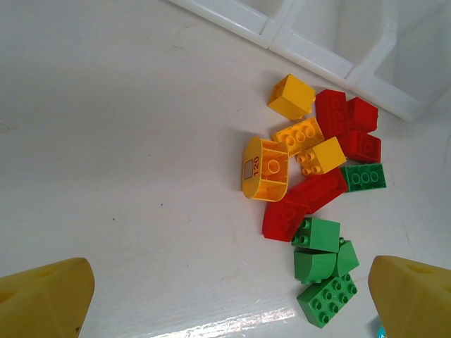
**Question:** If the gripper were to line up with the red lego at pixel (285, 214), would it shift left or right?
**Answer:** Going by the photo, right.

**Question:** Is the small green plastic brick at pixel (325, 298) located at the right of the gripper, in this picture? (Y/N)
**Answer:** Y

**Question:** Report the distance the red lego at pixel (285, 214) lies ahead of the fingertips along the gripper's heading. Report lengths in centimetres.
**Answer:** 16.9 cm.

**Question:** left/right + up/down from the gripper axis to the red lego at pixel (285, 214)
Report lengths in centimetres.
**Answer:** It's 5.9 cm to the right and 9.5 cm down.

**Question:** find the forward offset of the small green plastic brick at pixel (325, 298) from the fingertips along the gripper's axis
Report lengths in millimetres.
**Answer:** 132 mm from the fingertips.

